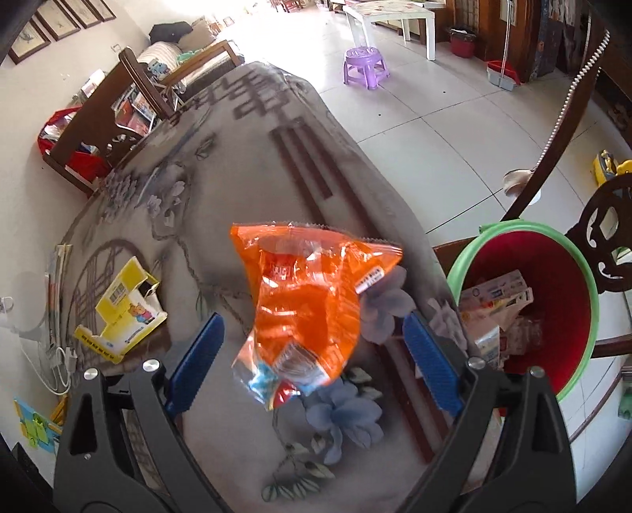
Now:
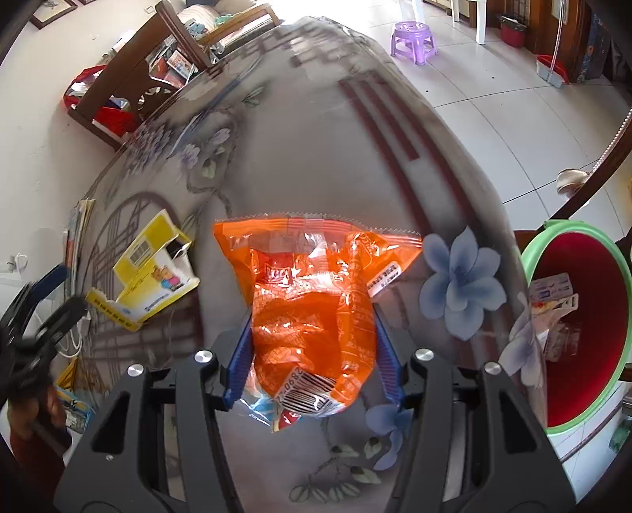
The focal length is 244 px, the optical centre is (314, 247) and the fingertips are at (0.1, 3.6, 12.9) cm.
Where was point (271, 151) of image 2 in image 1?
[217, 201]
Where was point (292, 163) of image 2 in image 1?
[233, 211]
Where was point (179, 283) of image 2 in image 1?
[151, 317]
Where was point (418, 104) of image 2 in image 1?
[336, 146]
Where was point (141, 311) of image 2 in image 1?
[122, 344]
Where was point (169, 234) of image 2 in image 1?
[140, 276]
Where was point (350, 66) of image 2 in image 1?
[282, 115]
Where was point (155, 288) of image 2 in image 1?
[132, 322]
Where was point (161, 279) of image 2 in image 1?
[136, 314]
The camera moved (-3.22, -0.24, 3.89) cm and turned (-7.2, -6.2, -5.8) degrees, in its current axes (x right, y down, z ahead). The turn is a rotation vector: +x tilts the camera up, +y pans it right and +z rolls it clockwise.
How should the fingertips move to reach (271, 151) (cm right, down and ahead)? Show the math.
Match in image 1: (217, 201)
Lens distortion: too large to triangulate
Depth ≈ 20.5 cm
Right of the camera ≈ -3.9 cm
Down from the camera ≈ -8.7 cm
Offset = (right, down, depth) - fingertips = (-3.9, -8.7, 20.5) - (0.1, 3.6, 12.9) = (-4.0, -12.3, 7.6) cm
If I closed now, would that point be between the fingertips? no
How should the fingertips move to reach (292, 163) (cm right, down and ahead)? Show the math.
Match in image 1: (233, 211)
Lens distortion: too large to triangulate
Depth ≈ 19.2 cm
Right of the camera ≈ -1.8 cm
Down from the camera ≈ -7.0 cm
Offset = (right, down, depth) - fingertips = (-1.8, -7.0, 19.2) - (0.1, 3.6, 12.9) = (-1.9, -10.6, 6.3) cm
If I closed now, would that point be between the fingertips? no
